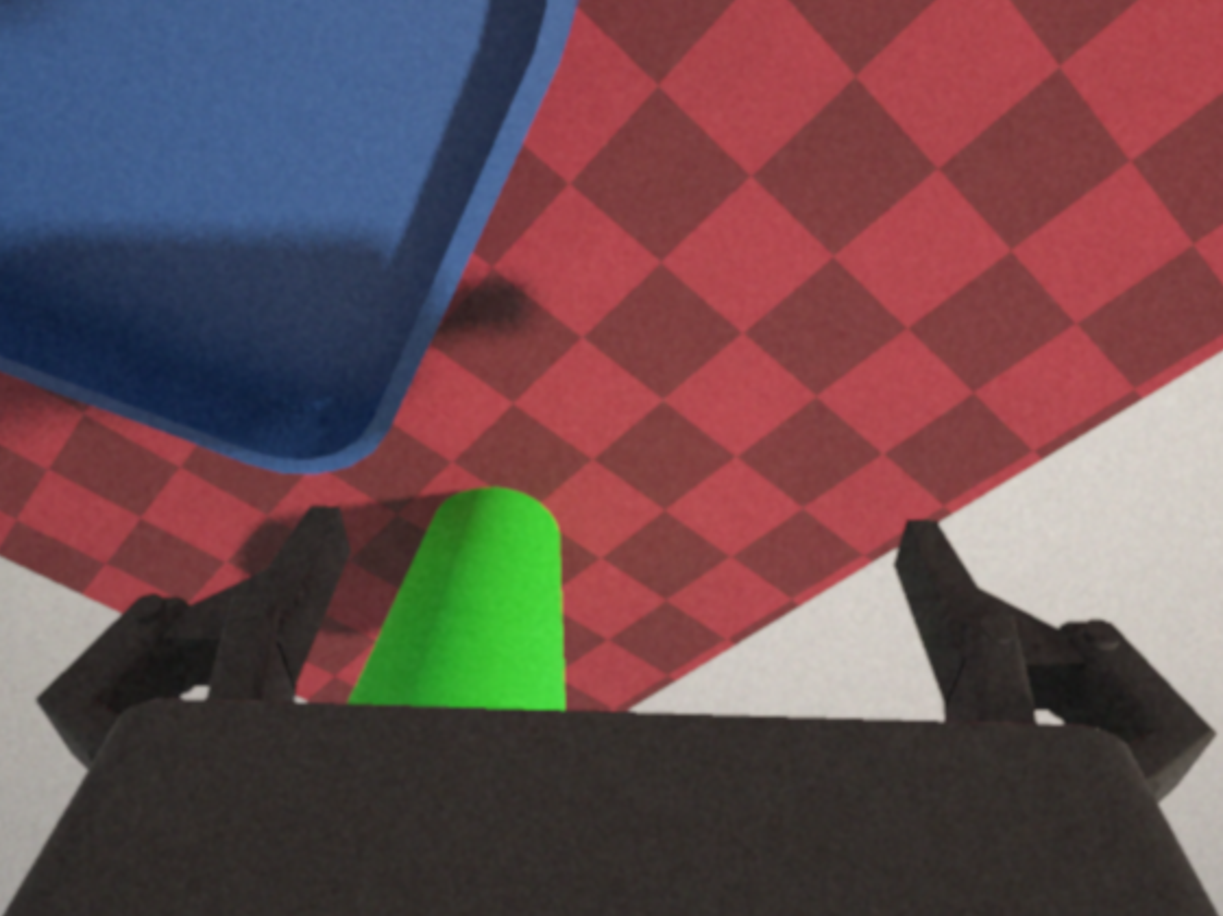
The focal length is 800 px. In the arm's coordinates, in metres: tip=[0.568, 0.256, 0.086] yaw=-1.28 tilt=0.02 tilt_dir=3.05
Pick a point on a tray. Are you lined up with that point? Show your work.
Tray: at (221, 131)
Going straight down, the gripper lands at: (629, 219)
Gap right in the image ~ -0.124 m
Gap up in the image ~ 0.027 m
Image right, in the arm's axes = (cos(yaw), sin(yaw)) = (cos(-1.28), sin(-1.28)) = (0.287, -0.958)
Image up, in the arm's axes = (-sin(yaw), cos(yaw)) = (0.958, 0.287)
Move = gap right * image right + gap up * image up = -0.124 * (0.287, -0.958) + 0.027 * (0.958, 0.287) = (-0.010, 0.127) m
Target = tip + move = (0.568, 0.256) + (-0.010, 0.127) = (0.558, 0.383) m
Distance to move = sqrt((-0.010)**2 + 0.127**2) = 0.127 m
Lined up (within 0.02 m)? 0.127 >= 0.02, so no
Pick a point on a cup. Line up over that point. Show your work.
Cup: at (476, 611)
Going straight down, the gripper lands at: (629, 219)
Gap right in the image ~ -0.048 m
Gap up in the image ~ -0.111 m
Image right, in the arm's axes = (cos(yaw), sin(yaw)) = (cos(-1.28), sin(-1.28)) = (0.287, -0.958)
Image up, in the arm's axes = (-sin(yaw), cos(yaw)) = (0.958, 0.287)
Move = gap right * image right + gap up * image up = -0.048 * (0.287, -0.958) + (-0.111) * (0.958, 0.287) = (-0.120, 0.014) m
Target = tip + move = (0.568, 0.256) + (-0.120, 0.014) = (0.448, 0.270) m
Distance to move = sqrt((-0.120)**2 + 0.014**2) = 0.121 m
Lined up before moving (within 0.02 m)? 0.121 >= 0.02, so no
